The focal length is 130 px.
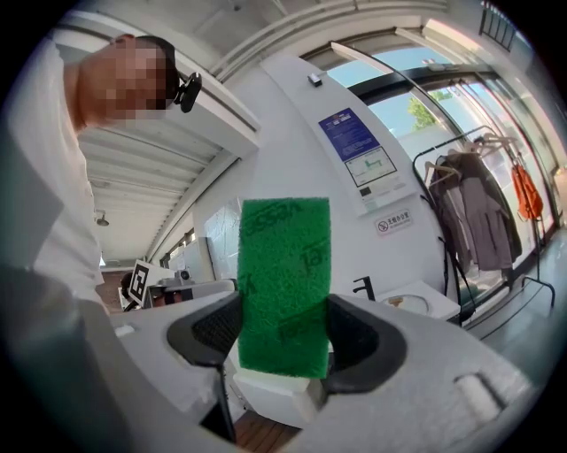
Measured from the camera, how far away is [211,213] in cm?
161.6

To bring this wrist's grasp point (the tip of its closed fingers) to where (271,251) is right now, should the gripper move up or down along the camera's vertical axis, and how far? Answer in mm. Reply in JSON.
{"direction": "up", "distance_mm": 35}

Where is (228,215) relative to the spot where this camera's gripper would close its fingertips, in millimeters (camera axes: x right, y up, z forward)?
(-374, 129, 741)

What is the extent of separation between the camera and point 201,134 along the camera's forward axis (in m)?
0.896

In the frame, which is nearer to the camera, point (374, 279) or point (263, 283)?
point (263, 283)

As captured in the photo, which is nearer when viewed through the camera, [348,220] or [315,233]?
[315,233]

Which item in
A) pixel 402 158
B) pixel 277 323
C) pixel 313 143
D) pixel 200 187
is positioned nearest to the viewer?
pixel 277 323

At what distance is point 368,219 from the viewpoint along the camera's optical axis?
2.692ft

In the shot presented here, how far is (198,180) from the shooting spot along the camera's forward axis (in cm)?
162.7

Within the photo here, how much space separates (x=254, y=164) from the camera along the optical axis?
1311 mm

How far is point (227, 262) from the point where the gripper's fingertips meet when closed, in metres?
0.856

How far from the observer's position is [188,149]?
4.016 ft

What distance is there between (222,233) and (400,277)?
48.75 inches

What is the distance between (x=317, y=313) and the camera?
0.078m

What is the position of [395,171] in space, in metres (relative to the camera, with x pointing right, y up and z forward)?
(0.725, 0.367, 0.694)

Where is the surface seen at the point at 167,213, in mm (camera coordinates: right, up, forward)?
(-2320, 262, 2135)

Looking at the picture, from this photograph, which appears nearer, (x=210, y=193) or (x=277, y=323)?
(x=277, y=323)

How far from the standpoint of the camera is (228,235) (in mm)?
844

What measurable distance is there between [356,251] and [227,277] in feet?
2.975

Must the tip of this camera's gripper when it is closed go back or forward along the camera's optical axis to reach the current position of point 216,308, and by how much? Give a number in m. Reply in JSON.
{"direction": "back", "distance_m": 0.045}

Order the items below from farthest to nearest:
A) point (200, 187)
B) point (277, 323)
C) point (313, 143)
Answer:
1. point (200, 187)
2. point (313, 143)
3. point (277, 323)

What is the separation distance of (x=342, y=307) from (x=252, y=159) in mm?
1538

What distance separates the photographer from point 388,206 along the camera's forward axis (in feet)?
2.481

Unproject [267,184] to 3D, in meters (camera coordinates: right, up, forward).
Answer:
(-0.163, 0.399, 1.214)

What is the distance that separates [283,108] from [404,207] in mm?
1518

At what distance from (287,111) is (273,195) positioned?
97.3 centimetres

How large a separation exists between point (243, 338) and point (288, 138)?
1.415 meters
